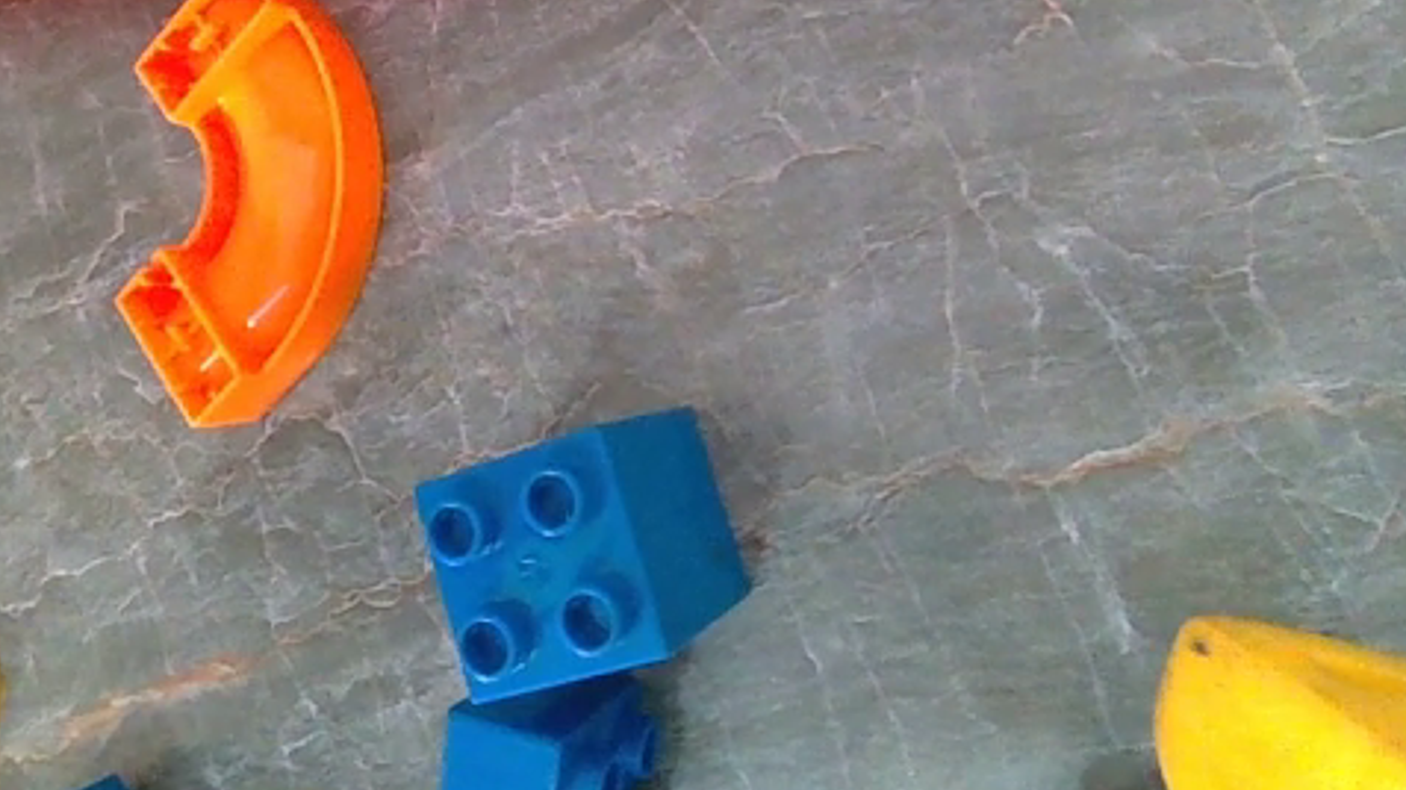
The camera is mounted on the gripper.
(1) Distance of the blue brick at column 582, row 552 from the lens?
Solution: 15.5 cm
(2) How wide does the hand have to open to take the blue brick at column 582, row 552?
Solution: 3.2 cm
